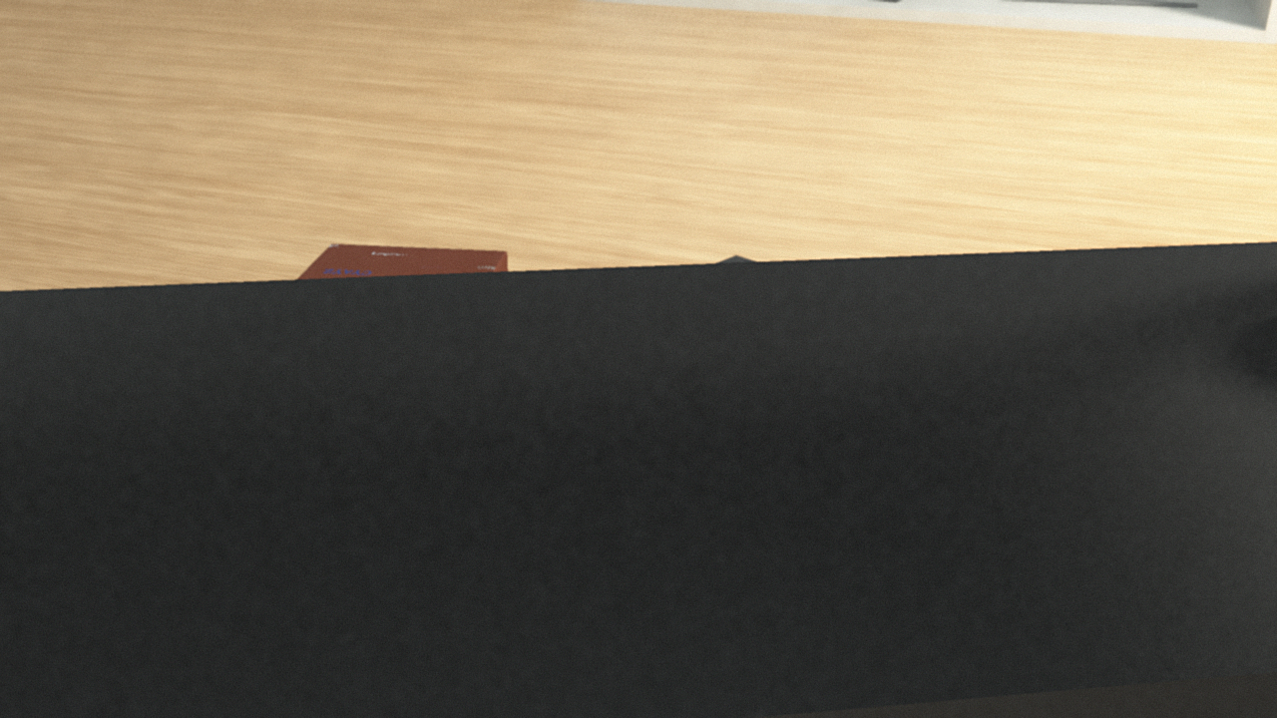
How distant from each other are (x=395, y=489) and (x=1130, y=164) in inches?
34.85

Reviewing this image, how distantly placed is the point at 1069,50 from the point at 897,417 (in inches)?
51.15

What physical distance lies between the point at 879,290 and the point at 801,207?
1.813ft

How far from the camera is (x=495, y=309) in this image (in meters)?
0.306

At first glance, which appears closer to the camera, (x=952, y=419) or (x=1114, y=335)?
(x=952, y=419)

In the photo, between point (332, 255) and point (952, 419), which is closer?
point (952, 419)

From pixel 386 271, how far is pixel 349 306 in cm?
21.8

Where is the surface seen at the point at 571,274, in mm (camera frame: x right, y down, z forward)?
(-18, -23, 328)

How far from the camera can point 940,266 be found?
0.337m

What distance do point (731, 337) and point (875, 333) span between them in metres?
0.035

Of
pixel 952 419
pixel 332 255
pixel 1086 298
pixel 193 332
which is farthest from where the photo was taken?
pixel 332 255

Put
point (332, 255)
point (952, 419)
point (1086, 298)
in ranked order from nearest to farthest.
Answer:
point (952, 419)
point (1086, 298)
point (332, 255)

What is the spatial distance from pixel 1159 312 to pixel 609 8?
1.445m

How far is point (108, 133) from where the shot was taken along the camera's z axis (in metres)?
1.033

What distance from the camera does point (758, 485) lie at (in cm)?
22.9

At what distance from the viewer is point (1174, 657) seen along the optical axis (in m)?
0.184

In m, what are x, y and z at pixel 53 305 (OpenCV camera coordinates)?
(-0.145, -0.013, 0.305)

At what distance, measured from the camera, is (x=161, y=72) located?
4.130ft

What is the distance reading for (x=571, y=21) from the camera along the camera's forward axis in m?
1.567

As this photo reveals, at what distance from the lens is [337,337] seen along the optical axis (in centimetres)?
28.9

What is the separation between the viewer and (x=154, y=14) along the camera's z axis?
5.200ft

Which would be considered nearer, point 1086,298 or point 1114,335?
point 1114,335

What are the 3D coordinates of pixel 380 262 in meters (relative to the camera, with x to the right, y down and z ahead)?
(-0.111, -0.042, 0.530)
